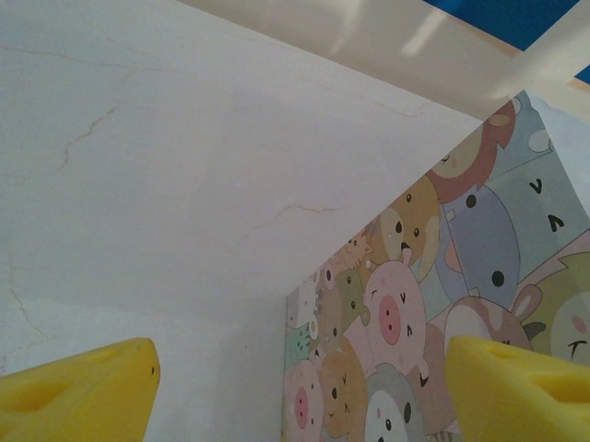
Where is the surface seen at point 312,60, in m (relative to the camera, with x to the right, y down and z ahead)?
(0.026, -0.246, 0.555)

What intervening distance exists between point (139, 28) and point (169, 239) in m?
0.288

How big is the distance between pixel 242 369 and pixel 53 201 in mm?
217

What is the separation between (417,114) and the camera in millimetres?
602

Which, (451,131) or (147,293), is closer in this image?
(147,293)

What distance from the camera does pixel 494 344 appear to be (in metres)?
0.084

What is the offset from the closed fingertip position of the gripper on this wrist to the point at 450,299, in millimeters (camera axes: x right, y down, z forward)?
(67, 0, 67)

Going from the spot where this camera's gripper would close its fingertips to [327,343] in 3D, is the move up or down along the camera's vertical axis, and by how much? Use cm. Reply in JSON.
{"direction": "down", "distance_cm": 5.3}

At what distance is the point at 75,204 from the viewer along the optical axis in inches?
12.38

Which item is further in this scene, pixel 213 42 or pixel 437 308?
pixel 213 42

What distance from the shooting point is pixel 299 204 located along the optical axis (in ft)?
1.356

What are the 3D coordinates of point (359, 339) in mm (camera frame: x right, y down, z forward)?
(39, 73, 223)

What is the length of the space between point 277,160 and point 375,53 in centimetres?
29.4

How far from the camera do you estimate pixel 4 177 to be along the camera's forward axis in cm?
30.2

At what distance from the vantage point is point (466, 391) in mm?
83

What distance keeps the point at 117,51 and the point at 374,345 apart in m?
0.419

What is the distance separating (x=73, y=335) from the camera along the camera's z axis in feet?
0.884

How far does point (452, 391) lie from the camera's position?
0.091 m

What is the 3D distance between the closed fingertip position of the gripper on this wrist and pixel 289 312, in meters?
0.252

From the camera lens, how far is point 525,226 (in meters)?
0.133

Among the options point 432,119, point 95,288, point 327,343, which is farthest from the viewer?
point 432,119

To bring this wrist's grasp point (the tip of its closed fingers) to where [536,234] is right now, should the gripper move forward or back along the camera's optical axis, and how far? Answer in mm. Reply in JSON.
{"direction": "forward", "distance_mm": 35}

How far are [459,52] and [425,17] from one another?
94 mm

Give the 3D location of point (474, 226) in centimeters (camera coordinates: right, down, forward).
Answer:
(7.7, 0.2, 15.6)

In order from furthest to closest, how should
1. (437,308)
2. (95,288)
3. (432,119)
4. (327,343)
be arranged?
(432,119)
(95,288)
(327,343)
(437,308)

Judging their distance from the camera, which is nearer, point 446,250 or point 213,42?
point 446,250

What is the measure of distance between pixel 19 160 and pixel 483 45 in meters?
0.645
